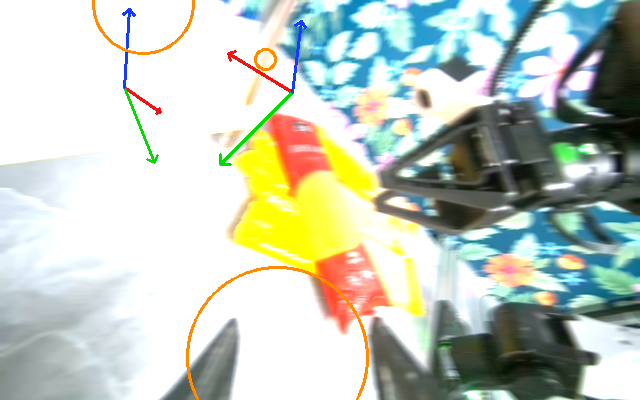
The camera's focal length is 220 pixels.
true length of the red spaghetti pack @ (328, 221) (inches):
11
